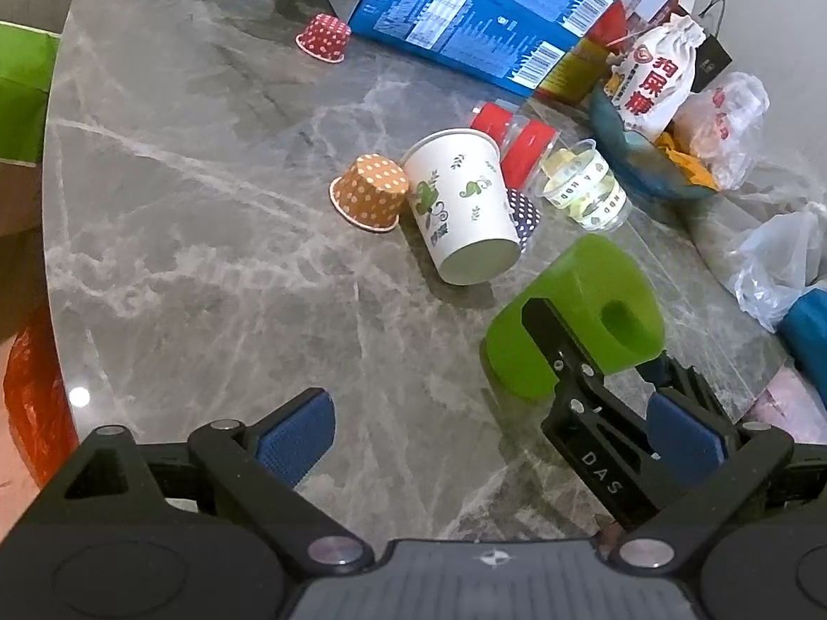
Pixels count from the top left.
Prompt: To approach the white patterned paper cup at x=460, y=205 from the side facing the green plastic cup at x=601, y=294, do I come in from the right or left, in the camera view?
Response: right

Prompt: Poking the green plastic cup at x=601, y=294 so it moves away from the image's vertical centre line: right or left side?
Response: left

